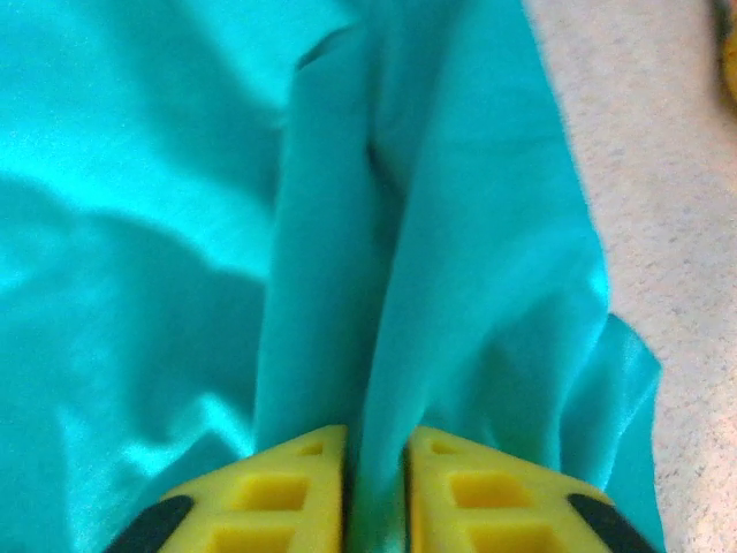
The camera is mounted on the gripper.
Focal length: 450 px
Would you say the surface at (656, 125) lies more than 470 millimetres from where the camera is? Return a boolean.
false
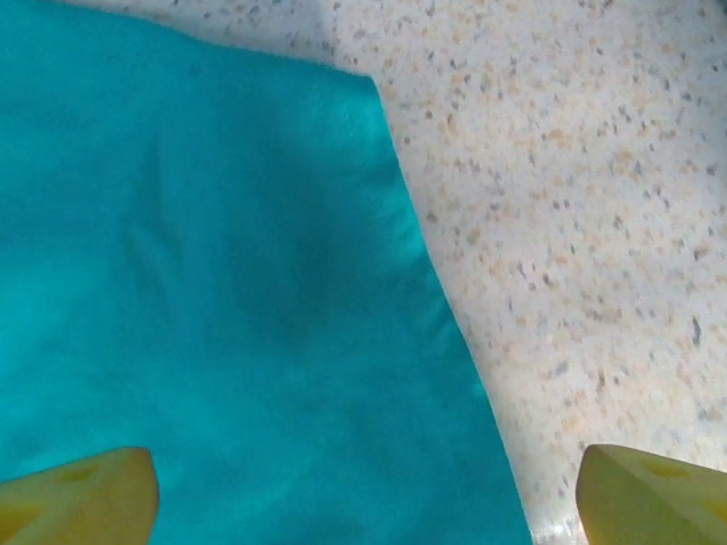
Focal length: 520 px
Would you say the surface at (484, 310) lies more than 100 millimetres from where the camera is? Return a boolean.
true
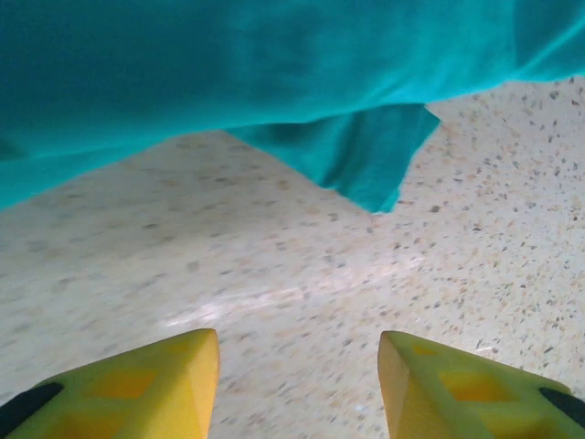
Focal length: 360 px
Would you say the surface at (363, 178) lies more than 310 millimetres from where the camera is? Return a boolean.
false
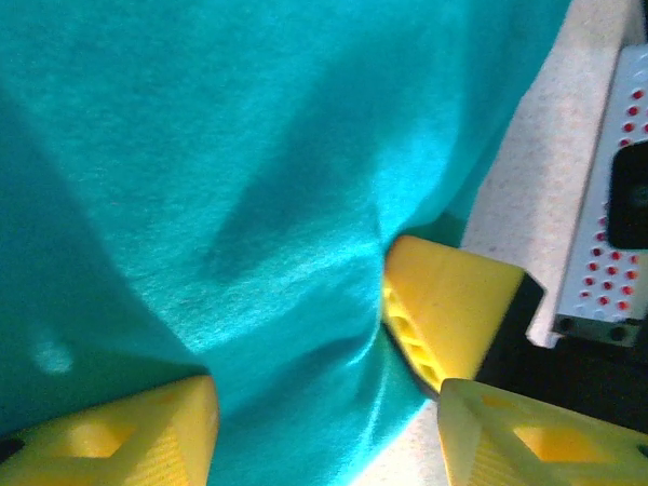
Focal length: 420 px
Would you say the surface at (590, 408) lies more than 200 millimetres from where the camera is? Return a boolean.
false
